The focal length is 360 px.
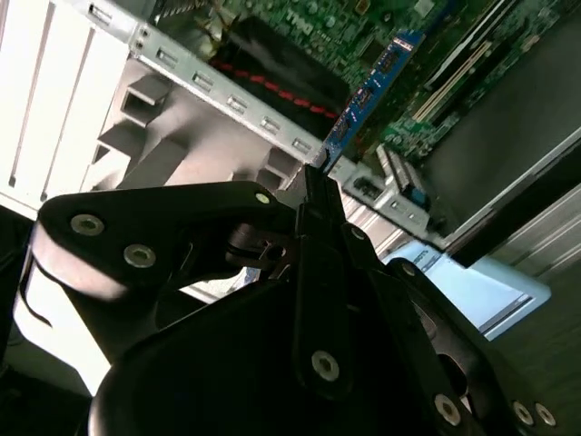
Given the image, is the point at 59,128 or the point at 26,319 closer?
the point at 26,319

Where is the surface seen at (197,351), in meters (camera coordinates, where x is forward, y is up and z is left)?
(0.065, -0.025, 0.017)

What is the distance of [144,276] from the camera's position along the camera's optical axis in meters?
0.071

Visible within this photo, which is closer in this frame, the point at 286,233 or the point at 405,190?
the point at 286,233

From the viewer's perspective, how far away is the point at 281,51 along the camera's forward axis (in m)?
0.241

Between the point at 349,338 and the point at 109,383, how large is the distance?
0.151 ft

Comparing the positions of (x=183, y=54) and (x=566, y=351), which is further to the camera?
(x=566, y=351)

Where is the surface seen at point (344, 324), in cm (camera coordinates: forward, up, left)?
(7.9, -2.4, -1.2)

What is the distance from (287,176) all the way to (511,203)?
20.5 centimetres

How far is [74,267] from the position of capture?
69 millimetres

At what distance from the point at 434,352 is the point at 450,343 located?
28 mm

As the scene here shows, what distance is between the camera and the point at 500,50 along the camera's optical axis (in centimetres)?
31.4

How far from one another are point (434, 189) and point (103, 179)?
14.62 inches

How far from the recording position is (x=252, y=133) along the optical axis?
387 millimetres

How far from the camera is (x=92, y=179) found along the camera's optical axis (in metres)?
0.434

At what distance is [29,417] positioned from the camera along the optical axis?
7.192 ft

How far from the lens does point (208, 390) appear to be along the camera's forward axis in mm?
60
